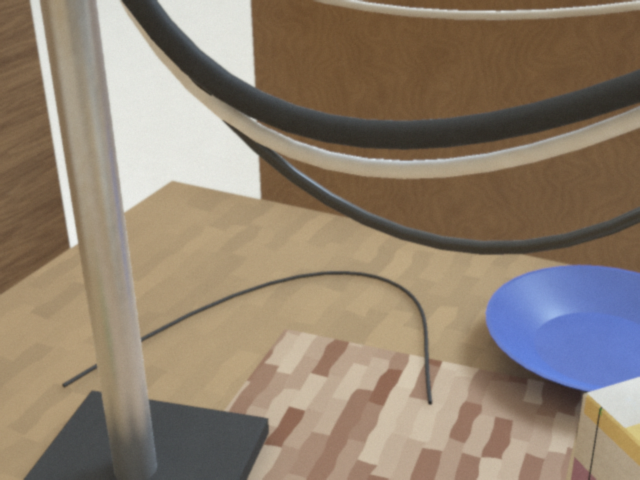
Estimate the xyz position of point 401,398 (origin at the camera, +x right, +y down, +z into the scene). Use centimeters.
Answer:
(5.2, 10.1, 59.8)

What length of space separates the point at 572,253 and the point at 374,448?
458 millimetres

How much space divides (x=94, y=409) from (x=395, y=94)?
1.662 feet

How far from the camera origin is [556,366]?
0.619 m

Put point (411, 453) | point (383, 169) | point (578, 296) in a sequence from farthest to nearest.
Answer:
point (578, 296)
point (411, 453)
point (383, 169)

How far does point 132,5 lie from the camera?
1.268ft

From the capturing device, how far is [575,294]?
0.684m

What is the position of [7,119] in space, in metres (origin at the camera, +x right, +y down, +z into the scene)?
(-0.300, -0.116, 0.901)

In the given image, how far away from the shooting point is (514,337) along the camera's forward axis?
2.084 feet

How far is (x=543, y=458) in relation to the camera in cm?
54.7

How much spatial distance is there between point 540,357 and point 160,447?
258mm

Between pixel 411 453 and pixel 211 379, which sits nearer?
pixel 411 453

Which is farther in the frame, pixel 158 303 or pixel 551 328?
pixel 158 303

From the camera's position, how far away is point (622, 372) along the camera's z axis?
2.008ft

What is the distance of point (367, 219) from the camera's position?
0.409 meters

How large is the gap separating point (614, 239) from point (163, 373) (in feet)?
1.622

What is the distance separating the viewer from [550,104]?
36.4 centimetres

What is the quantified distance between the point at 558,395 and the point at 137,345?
276 millimetres

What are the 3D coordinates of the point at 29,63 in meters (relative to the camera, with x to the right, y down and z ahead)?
(-0.282, -0.172, 0.913)

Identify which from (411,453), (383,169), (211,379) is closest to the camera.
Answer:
(383,169)

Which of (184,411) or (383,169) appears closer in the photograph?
(383,169)

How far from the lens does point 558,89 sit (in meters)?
0.875

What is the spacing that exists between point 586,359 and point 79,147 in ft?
1.220
